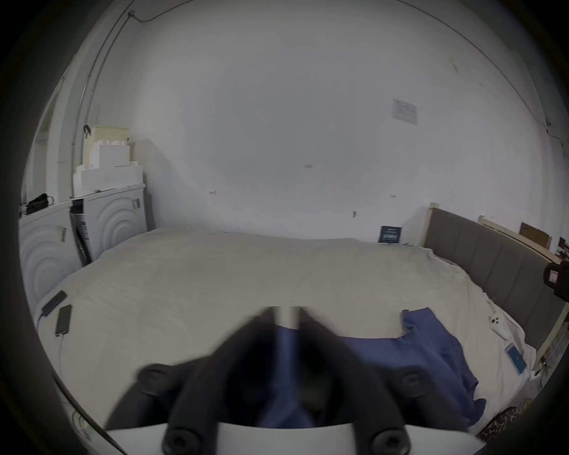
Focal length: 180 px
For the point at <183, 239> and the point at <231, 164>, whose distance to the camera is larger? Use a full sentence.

Of the point at <183, 239> and the point at <231, 164>, the one farther from the camera is the point at <231, 164>.

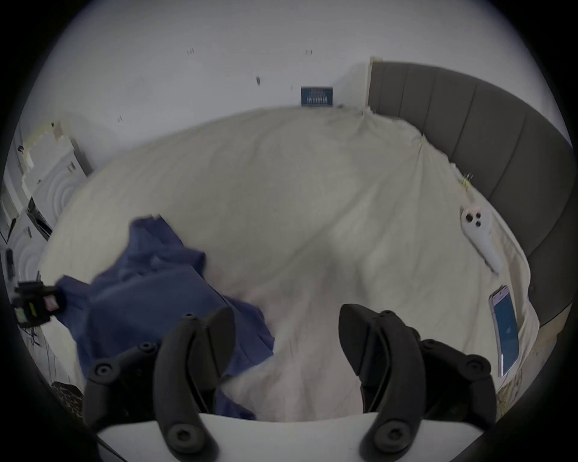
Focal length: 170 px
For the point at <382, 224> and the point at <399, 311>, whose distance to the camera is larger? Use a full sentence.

Of the point at <382, 224> and the point at <399, 311>, the one farther from the camera is the point at <382, 224>.

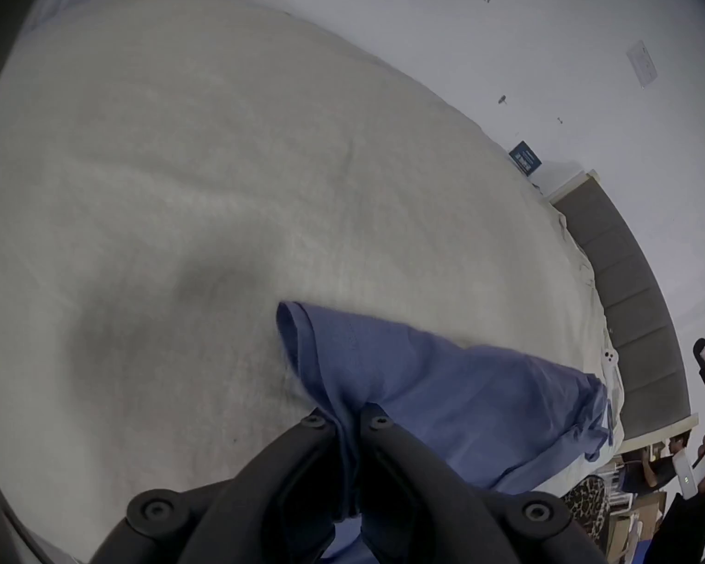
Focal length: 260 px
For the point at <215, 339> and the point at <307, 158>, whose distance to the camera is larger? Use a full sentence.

Of the point at <215, 339> and the point at <307, 158>, the one farther from the camera is the point at <307, 158>.

